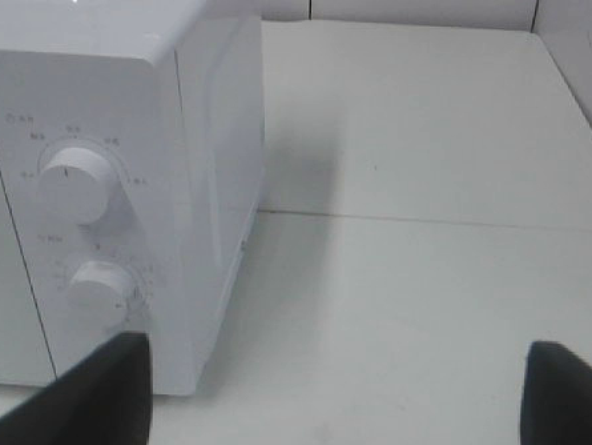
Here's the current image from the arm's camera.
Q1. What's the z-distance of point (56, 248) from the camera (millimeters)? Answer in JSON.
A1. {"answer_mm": 398}

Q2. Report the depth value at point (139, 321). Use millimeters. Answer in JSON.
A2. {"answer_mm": 424}

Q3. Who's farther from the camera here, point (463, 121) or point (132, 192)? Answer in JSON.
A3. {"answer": "point (463, 121)"}

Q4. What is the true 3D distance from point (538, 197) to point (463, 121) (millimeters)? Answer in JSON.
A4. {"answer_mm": 176}

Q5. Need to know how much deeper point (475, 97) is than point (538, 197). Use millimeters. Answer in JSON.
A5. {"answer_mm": 195}

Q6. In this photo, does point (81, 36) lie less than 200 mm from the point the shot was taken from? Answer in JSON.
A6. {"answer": false}

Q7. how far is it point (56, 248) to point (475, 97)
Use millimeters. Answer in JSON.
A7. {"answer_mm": 633}

